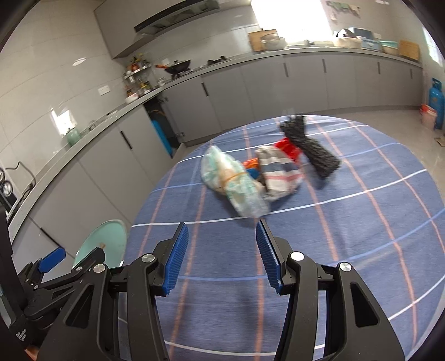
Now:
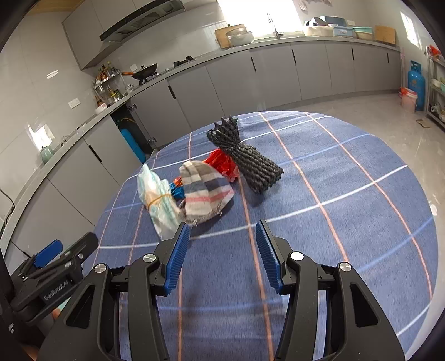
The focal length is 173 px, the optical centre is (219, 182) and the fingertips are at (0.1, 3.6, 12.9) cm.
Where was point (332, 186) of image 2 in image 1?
[374, 179]
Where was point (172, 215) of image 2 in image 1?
[253, 190]
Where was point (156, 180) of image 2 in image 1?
[230, 160]
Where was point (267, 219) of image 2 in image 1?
[330, 199]
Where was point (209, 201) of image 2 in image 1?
[286, 180]
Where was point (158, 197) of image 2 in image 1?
[235, 174]
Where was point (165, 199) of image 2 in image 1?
[243, 176]
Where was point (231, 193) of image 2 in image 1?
[301, 177]
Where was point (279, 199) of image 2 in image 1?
[336, 185]
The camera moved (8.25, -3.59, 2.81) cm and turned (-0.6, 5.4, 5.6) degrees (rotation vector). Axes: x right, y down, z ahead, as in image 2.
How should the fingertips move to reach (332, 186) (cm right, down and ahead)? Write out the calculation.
Match in image 1: (374, 179)
Lens distortion: too large to triangulate
Estimated depth ≈ 18.5 cm
Right of the camera ≈ 14.3 cm
Down from the camera ≈ 0.5 cm
Offset = (right, down, depth) - fingertips = (14.3, 0.5, 18.5) - (0.1, 3.6, 12.9) = (14.2, -3.1, 5.6) cm
Is that point where the fingertips would close? no
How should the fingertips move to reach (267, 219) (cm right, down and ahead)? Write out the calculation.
Match in image 1: (330, 199)
Lens distortion: too large to triangulate
Estimated depth ≈ 19.4 cm
Right of the camera ≈ 5.6 cm
Down from the camera ≈ 4.4 cm
Offset = (right, down, depth) - fingertips = (5.6, 4.4, 19.4) - (0.1, 3.6, 12.9) = (5.5, 0.8, 6.5) cm
Is that point where the fingertips would close? no
